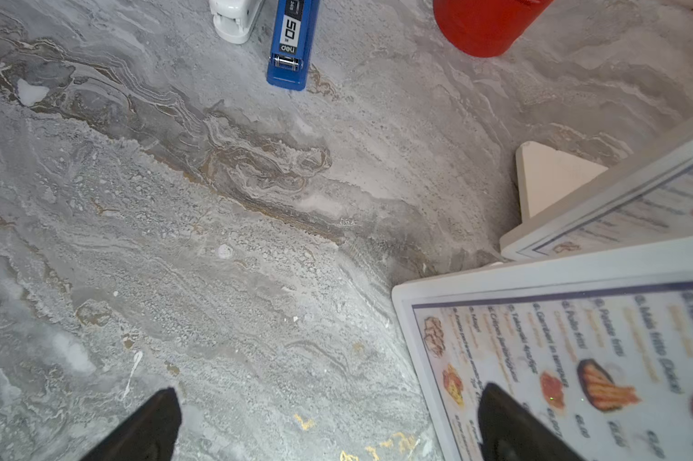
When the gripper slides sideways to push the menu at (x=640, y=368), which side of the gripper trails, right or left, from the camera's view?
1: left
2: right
1: left

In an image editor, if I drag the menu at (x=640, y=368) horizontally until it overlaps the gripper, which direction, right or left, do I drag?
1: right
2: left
2: left

